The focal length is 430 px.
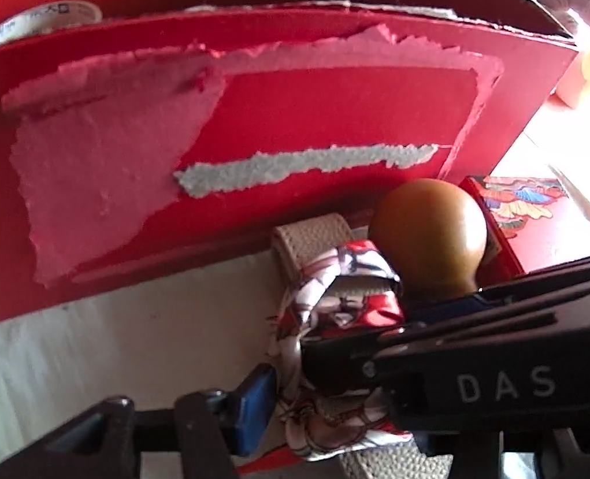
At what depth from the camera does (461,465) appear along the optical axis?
67 millimetres

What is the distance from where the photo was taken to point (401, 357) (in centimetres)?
8.5

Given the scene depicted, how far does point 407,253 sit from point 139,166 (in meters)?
0.114

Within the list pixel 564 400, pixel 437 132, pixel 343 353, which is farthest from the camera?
pixel 437 132

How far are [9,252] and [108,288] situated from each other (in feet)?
0.185

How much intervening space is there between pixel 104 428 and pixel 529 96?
22.4 centimetres

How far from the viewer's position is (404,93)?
154 millimetres

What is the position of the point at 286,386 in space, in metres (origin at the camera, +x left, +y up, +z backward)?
(0.003, -0.050, -0.140)

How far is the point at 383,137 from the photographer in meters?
0.173

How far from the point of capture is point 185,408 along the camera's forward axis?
0.098 metres

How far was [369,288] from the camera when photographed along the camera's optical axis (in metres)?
0.162

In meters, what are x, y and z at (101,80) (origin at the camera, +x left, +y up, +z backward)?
(0.052, 0.043, -0.101)

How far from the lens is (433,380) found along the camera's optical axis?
77 mm

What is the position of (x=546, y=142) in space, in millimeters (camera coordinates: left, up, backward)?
(-226, 93, -337)

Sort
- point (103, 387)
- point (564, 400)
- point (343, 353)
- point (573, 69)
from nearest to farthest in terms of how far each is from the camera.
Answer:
point (564, 400) → point (343, 353) → point (103, 387) → point (573, 69)

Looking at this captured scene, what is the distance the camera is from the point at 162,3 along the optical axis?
0.857ft

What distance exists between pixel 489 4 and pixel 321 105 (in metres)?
0.150

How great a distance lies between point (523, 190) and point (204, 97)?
0.184 m

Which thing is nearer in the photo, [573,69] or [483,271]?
[483,271]

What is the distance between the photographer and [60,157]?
0.381 ft

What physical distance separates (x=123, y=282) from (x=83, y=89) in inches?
4.14

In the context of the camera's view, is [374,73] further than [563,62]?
No

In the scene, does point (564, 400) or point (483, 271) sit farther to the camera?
point (483, 271)
